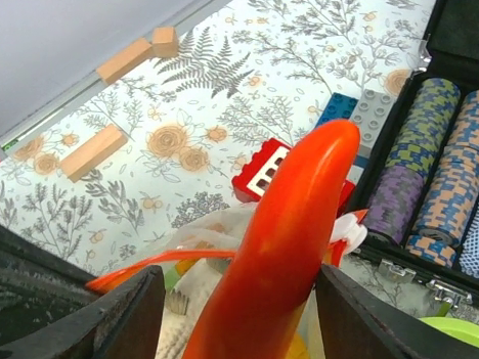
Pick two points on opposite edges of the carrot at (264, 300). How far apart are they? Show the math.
Physical size ≈ 2.8 cm
Edges: (220, 280), (299, 316)
Size in pixels = sqrt((299 - 220)^2 + (316 - 280)^2) = 87 px
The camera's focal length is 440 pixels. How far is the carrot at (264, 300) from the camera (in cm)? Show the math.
Depth = focal length * physical size / size in pixels = 440 * 2.8 / 87 = 14.2 cm
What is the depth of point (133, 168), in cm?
48.0
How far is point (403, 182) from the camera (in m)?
0.380
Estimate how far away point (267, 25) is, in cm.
54.2
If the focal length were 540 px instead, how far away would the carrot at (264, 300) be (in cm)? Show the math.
Depth = focal length * physical size / size in pixels = 540 * 2.8 / 87 = 17.4 cm
